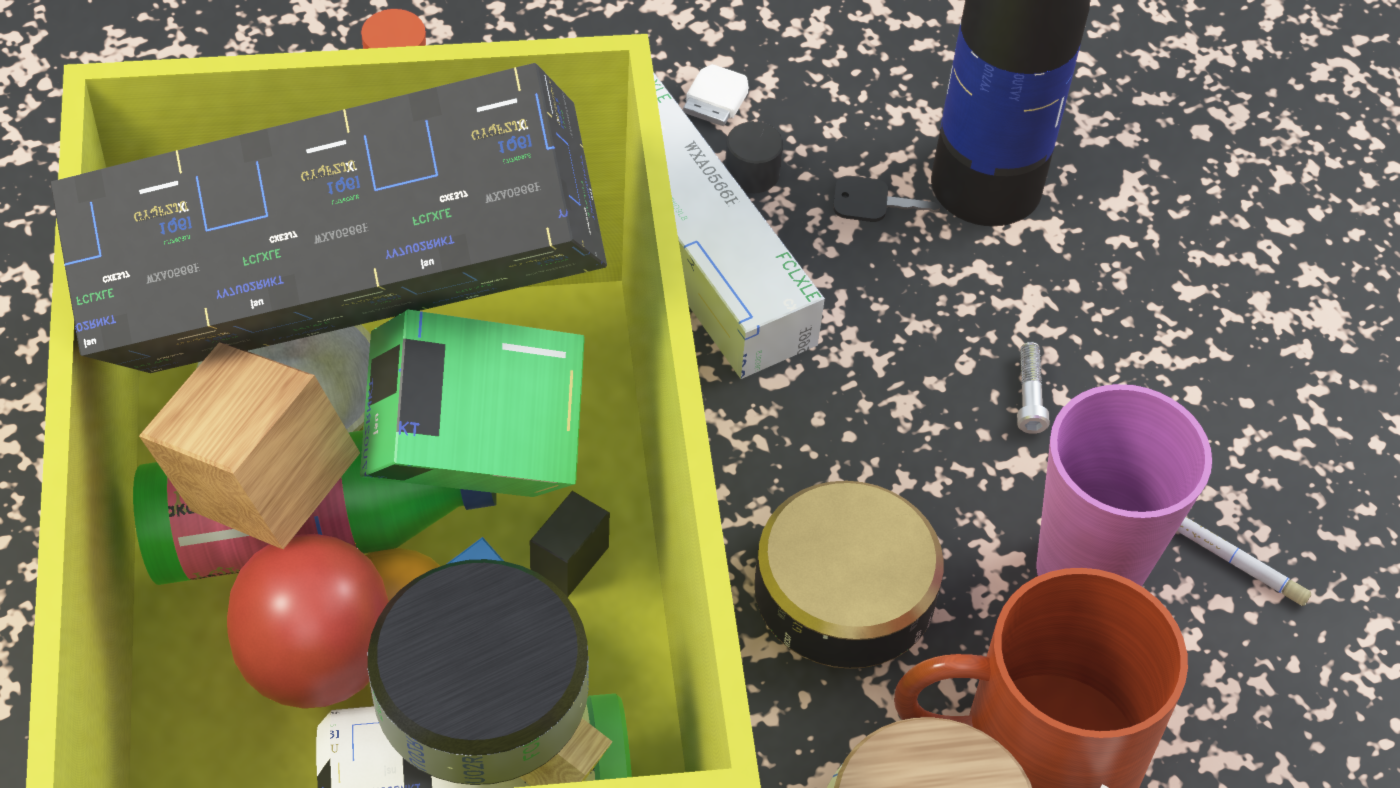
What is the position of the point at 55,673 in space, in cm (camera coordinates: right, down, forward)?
(-23.6, 10.2, 84.9)

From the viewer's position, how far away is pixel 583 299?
46.29 inches

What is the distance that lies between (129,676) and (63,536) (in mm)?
163

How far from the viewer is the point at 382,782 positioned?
933 mm

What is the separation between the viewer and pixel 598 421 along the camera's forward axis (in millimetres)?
1132

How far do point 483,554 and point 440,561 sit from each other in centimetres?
10.5

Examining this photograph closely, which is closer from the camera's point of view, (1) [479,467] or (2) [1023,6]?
(1) [479,467]

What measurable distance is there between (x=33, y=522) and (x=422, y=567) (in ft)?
0.67

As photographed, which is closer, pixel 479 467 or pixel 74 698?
pixel 74 698

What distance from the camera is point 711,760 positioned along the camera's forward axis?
909 mm

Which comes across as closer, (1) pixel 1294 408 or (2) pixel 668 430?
(2) pixel 668 430

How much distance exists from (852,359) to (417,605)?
13.30 inches

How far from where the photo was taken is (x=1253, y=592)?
1095mm

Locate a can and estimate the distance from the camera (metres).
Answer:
(848, 574), 1.049 metres

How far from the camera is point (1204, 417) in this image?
115.4cm

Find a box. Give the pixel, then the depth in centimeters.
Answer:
[472, 405], 96.1 centimeters

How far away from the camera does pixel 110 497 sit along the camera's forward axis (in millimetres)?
1011

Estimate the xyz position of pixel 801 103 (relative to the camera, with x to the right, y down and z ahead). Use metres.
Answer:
(0.055, -0.159, 1.267)

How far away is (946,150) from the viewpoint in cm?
120.0
